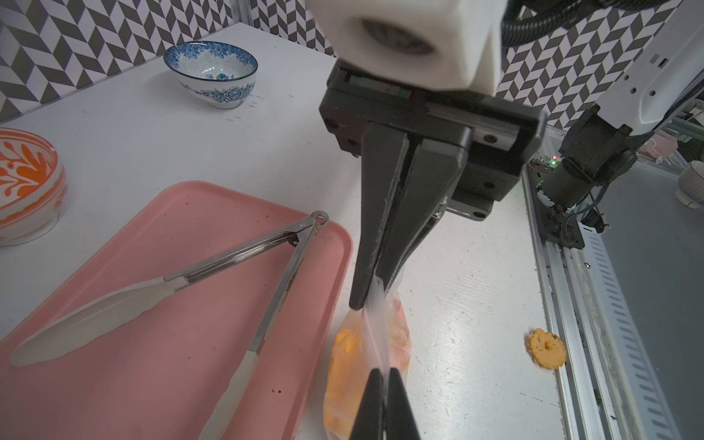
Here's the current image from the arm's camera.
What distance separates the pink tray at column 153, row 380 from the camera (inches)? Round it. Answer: Close to 7 inches.
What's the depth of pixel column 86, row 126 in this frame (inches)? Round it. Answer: I'd estimate 13 inches.
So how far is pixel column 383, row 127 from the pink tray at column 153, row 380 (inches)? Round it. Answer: approx 10 inches
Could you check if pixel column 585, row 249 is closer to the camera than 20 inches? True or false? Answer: True
